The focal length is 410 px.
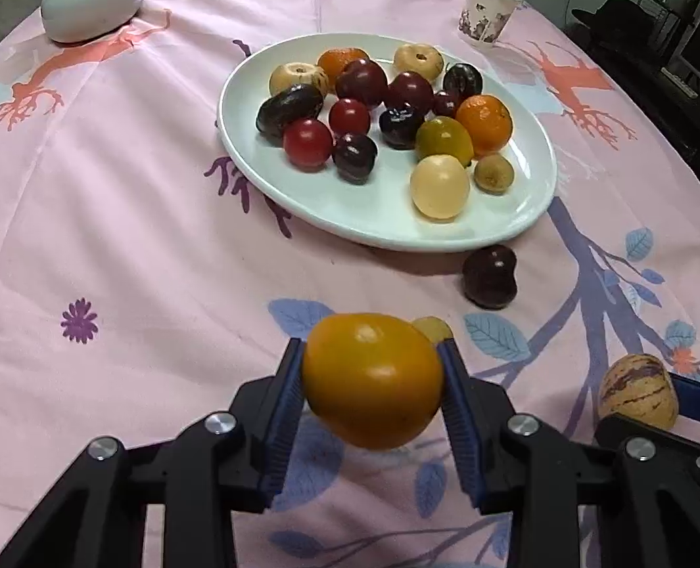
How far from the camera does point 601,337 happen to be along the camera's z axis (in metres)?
0.229

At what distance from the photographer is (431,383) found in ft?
0.340

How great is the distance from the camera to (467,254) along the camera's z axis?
9.76 inches

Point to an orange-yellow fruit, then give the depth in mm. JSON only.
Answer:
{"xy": [372, 380], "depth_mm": 97}

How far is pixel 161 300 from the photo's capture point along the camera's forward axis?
202 millimetres

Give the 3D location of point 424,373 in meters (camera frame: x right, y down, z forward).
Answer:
(0.019, 0.024, 0.103)

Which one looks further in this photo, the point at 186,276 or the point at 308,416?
the point at 186,276

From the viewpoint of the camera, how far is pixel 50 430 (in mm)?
153

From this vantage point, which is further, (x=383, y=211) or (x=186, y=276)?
(x=383, y=211)

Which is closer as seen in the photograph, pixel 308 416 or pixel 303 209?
pixel 308 416

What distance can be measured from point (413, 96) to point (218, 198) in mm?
163

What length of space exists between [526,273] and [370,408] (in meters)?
0.190

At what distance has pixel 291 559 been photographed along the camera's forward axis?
0.478ft

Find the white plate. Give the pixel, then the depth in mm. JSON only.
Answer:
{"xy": [535, 196], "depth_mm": 255}

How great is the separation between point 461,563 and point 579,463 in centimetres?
12.1

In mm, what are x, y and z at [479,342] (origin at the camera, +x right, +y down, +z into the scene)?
(72, 34, 218)

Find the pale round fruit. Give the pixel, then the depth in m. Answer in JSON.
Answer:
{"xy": [440, 188], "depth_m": 0.234}

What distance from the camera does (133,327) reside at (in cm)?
19.1

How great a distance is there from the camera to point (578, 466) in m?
0.070

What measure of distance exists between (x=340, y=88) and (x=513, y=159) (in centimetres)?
14.8
